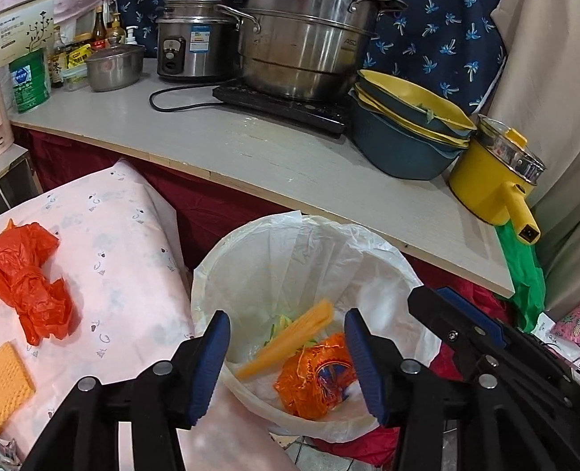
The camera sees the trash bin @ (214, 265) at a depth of 0.269 meters.
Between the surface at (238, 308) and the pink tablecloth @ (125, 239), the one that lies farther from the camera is the surface at (238, 308).
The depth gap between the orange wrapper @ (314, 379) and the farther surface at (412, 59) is 0.292 meters.
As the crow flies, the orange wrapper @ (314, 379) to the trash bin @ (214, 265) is 0.185 meters.
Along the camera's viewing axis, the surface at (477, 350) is 0.085 meters out.
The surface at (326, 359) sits 0.332 meters from the camera.
